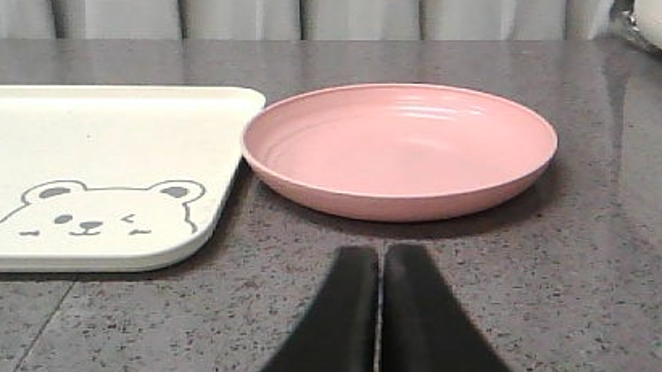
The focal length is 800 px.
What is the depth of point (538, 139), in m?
0.504
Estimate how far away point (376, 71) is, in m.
0.741
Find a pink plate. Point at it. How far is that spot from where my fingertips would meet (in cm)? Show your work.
Where the fingertips would meet: pixel (385, 304), depth ≈ 12.0 cm
Pink plate: pixel (380, 153), depth ≈ 52.6 cm
Forward = object depth − fingertip depth = 52.6 − 12.0 = 40.6 cm
Right of the fingertips ≈ -0.3 cm
Down from the fingertips ≈ 0.2 cm
Straight-line distance = √(forward² + right² + down²) = √(40.6² + (-0.3)² + 0.2²) = 40.6 cm
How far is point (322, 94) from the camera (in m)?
0.575
